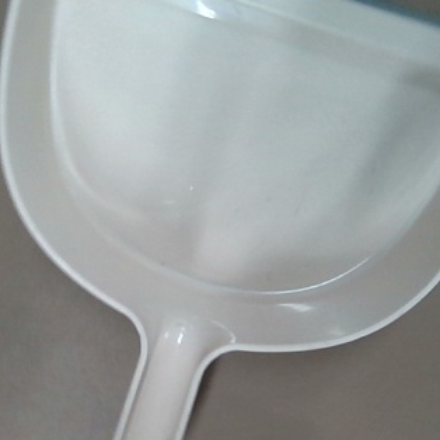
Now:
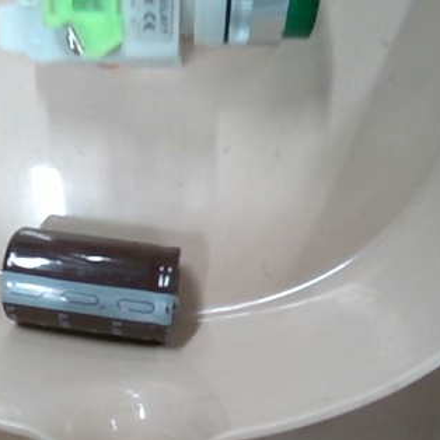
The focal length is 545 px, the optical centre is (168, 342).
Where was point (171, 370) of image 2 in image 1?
moved
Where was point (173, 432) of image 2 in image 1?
moved
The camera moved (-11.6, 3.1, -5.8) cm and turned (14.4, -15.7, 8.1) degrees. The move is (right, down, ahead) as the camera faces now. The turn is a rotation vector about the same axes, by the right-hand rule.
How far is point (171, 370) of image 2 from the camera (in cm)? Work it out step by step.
In image 1: it moved, so can't triangulate
Depth: about 16.3 cm
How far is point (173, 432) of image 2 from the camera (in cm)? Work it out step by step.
In image 1: it moved, so can't triangulate
Depth: about 14.9 cm
